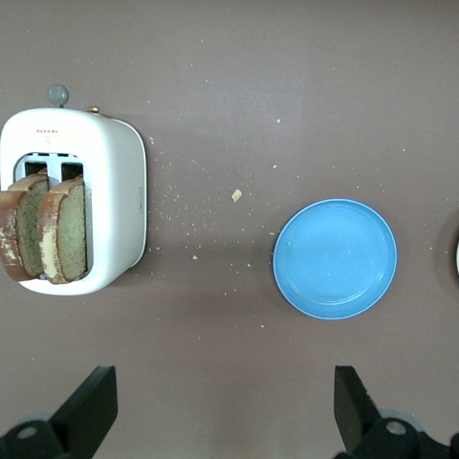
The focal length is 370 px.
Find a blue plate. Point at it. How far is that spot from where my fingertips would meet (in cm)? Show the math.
Where the fingertips would meet: at (226, 373), depth ≈ 16.4 cm
Blue plate: at (335, 260), depth ≈ 60.9 cm
Forward = object depth − fingertip depth = 60.9 − 16.4 = 44.5 cm
Right of the fingertips ≈ 15.0 cm
Down from the fingertips ≈ -1.8 cm
Total distance = √(forward² + right² + down²) = √(44.5² + 15.0² + (-1.8)²) = 47.0 cm
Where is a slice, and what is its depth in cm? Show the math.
Position in the image: (62, 205)
Edge pixels: (60, 183), (64, 283)
Size in the image = √((64 − 60)² + (283 − 183)²) = 100 px
True size ≈ 10.5 cm
Depth = focal length × true size ÷ size in the image = 370 × 10.5 ÷ 100 = 38.9 cm
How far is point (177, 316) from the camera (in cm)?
62.7
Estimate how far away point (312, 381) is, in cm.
65.3
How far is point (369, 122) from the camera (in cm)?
57.5
